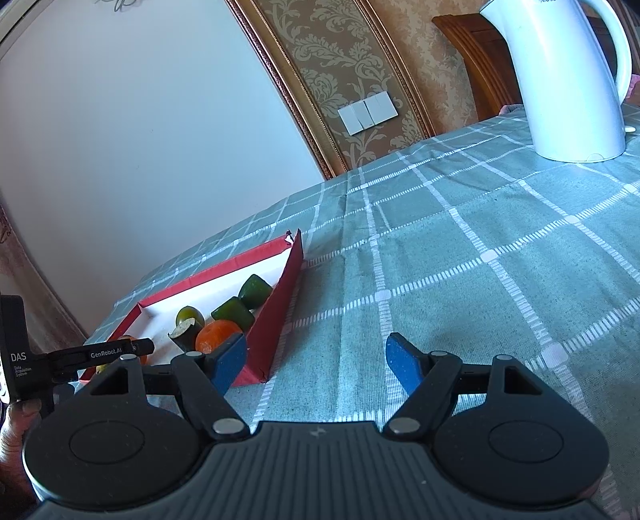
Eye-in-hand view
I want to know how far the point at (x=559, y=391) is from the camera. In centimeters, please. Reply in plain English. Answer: The point at (x=559, y=391) has a depth from the camera of 9.7 cm.
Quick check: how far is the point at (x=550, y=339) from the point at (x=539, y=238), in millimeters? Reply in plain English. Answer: As the crow flies, the point at (x=550, y=339) to the point at (x=539, y=238) is 100 mm.
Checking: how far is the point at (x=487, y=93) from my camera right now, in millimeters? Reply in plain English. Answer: The depth of the point at (x=487, y=93) is 758 mm.
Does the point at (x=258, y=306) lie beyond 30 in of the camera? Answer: no
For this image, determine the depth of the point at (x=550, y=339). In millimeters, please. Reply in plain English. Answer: The point at (x=550, y=339) has a depth from the camera of 121 mm.
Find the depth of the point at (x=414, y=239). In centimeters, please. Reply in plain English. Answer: The distance from the camera to the point at (x=414, y=239) is 27.9 cm.
